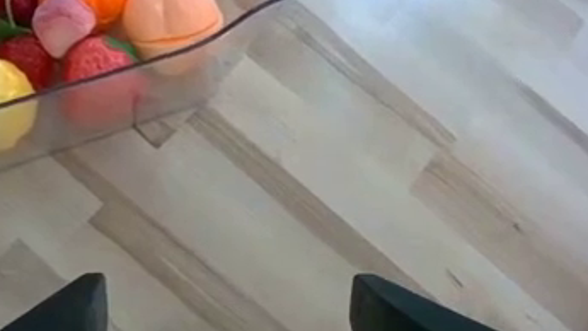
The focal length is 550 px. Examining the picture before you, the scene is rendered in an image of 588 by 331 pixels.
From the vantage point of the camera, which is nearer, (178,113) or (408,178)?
(178,113)

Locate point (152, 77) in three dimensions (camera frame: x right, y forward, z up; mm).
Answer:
(-69, 267, 43)

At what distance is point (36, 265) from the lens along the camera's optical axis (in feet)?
0.856

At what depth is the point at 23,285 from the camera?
0.836 ft

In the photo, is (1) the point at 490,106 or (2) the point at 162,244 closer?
(2) the point at 162,244

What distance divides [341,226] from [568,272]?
0.152 metres

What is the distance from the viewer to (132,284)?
275mm

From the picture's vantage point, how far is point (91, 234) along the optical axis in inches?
10.90

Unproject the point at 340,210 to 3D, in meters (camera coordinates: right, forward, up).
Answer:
(0.025, 0.335, -0.027)

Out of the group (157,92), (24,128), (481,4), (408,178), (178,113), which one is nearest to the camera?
(24,128)

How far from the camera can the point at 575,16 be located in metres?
0.468

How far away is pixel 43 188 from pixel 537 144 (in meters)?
0.321

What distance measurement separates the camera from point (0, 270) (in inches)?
9.98

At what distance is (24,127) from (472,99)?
291mm

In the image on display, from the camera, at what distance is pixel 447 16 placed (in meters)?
0.423

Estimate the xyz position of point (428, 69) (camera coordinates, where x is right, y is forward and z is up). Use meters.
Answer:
(0.087, 0.399, 0.064)

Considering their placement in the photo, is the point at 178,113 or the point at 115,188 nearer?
the point at 115,188

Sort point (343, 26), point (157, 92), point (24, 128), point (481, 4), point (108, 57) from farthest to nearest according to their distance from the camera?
point (481, 4) > point (343, 26) > point (157, 92) > point (108, 57) > point (24, 128)

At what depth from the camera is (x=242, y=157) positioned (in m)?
0.325

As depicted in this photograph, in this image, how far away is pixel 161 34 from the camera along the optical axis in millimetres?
288

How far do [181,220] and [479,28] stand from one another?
0.862 feet

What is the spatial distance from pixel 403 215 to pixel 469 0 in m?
0.181

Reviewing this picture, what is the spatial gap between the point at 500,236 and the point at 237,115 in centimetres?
17.9
